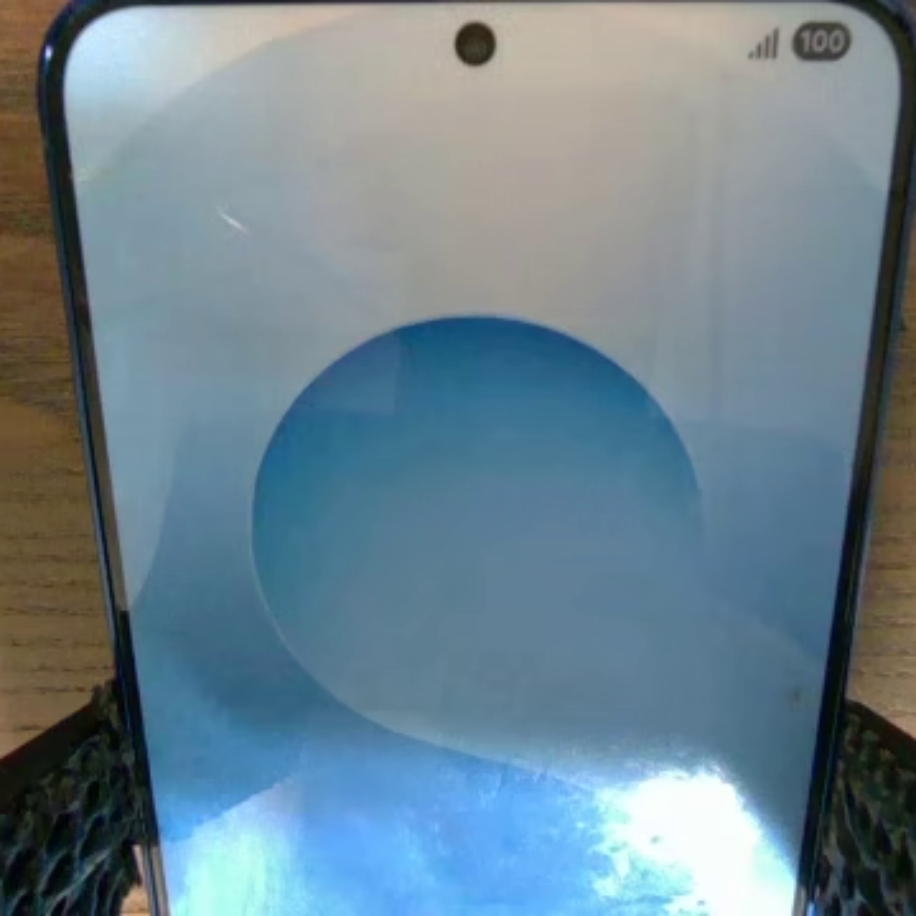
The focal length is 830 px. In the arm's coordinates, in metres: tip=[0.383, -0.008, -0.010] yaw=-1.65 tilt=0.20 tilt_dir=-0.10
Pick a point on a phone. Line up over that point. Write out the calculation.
Phone: at (484, 240)
Where the gripper would land: (473, 751)
Gap right in the image ~ 0.001 m
Gap up in the image ~ 0.057 m
Image right, in the arm's axes = (cos(yaw), sin(yaw)) = (cos(-1.65), sin(-1.65)) = (-0.079, -0.997)
Image up, in the arm's axes = (-sin(yaw), cos(yaw)) = (0.997, -0.079)
Move = gap right * image right + gap up * image up = 0.001 * (-0.079, -0.997) + 0.057 * (0.997, -0.079) = (0.057, -0.005) m
New position = tip + move = (0.383, -0.008) + (0.057, -0.005) = (0.440, -0.013) m
Distance to move = sqrt(0.057**2 + (-0.005)**2) = 0.057 m
Lined up before moving (within 0.02 m)? 0.057 >= 0.02, so no
